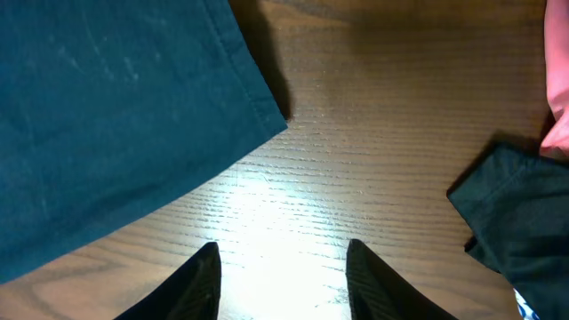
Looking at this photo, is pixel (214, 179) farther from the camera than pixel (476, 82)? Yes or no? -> Yes
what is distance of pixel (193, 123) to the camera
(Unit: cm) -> 18.9
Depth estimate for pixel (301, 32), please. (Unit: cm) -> 17.4
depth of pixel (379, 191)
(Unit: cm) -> 18.9
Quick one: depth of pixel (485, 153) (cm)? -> 17.4
